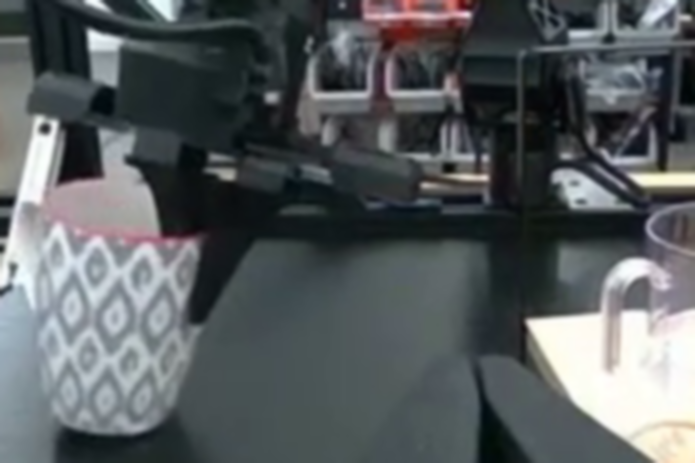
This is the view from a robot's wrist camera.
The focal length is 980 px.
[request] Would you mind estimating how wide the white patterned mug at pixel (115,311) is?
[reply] 69 mm.
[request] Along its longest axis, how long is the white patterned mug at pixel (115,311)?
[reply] 125 mm.
